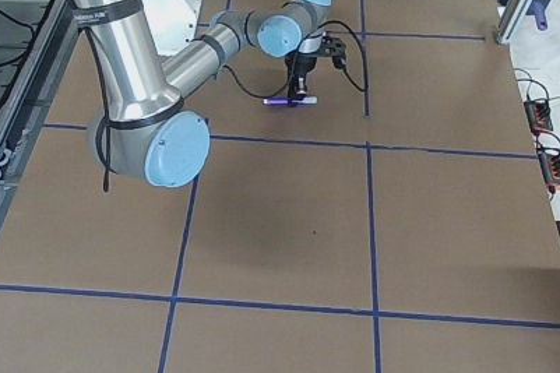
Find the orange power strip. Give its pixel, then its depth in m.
(539, 115), 1.379 m
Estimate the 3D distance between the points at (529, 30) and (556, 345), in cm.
102.9
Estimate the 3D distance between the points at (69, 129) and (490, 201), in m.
1.01
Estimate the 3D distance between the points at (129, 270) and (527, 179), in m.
0.90
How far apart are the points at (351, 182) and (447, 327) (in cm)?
36.6
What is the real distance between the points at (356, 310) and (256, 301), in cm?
19.8
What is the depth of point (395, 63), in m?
1.40
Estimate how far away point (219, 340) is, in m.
0.98
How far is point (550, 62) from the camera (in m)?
1.54
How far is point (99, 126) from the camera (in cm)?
80.7
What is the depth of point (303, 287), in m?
1.04
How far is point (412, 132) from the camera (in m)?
1.26
